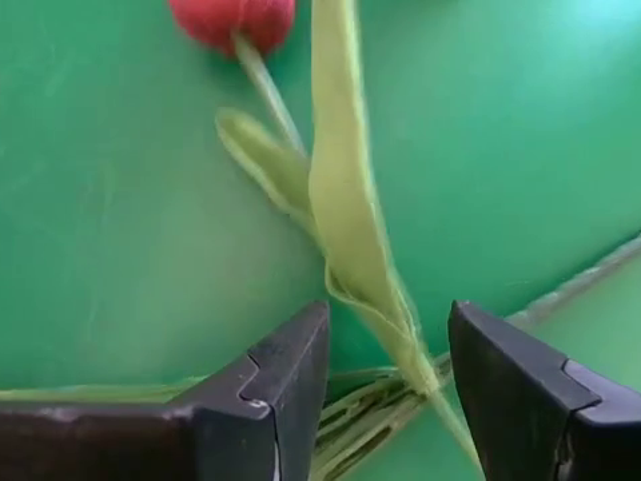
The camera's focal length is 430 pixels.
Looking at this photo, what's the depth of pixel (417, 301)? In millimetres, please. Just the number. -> 134
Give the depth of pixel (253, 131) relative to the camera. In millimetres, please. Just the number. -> 134
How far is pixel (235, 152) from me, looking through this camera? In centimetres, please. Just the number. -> 13.5
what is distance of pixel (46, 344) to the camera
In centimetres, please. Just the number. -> 12.8
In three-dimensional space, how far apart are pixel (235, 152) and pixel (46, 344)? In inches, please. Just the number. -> 3.1
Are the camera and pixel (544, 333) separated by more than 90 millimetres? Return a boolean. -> true
